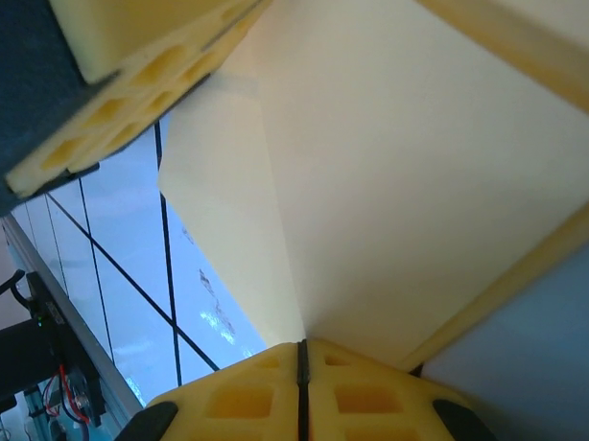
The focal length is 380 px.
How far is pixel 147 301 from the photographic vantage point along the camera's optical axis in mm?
176

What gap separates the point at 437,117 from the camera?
2.24 inches

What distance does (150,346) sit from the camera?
191 millimetres

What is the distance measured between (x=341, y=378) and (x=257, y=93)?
2.44 inches

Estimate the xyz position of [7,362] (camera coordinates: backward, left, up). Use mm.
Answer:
(-337, 258, -128)

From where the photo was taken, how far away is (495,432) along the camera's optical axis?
0.064 m

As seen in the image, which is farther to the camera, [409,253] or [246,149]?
[246,149]

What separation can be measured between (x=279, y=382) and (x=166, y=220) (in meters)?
0.086

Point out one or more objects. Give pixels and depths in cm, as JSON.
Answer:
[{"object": "paper", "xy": [412, 180], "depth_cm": 6.3}]

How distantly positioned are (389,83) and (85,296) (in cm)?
28.1

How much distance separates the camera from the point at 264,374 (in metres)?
0.072

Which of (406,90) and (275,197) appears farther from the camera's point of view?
(275,197)

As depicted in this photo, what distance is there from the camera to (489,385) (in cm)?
6.2

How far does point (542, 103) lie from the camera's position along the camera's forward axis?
47 mm

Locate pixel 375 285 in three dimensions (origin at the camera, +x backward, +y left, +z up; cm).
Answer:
(-7.4, -1.6, -1.3)

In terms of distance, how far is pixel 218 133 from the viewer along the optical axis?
0.100 metres

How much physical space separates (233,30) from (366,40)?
0.086 feet

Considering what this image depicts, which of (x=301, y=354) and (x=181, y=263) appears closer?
(x=301, y=354)
